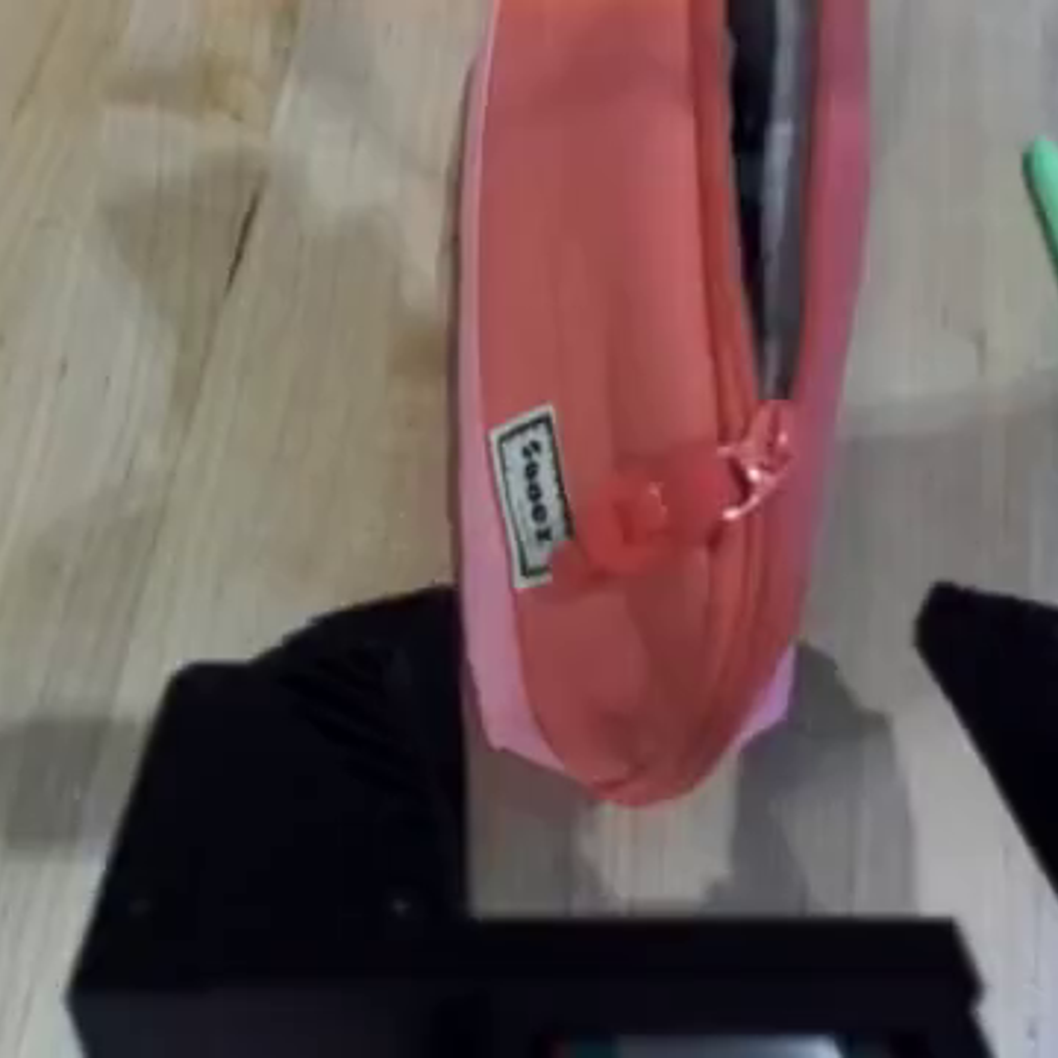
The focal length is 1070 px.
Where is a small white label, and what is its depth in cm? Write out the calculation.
Position in the image: (527, 454)
Edge pixels: (520, 416), (548, 581)
Size in the image = √((548 − 520)² + (581 − 416)²) = 167 px
Real size ≈ 3.8 cm
Depth = focal length × real size / size in the image = 1070 × 3.8 / 167 = 24.3 cm
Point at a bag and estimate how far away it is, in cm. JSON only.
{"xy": [665, 192], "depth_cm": 20.7}
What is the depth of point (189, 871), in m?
0.112
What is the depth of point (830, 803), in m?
0.266
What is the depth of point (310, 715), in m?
0.134
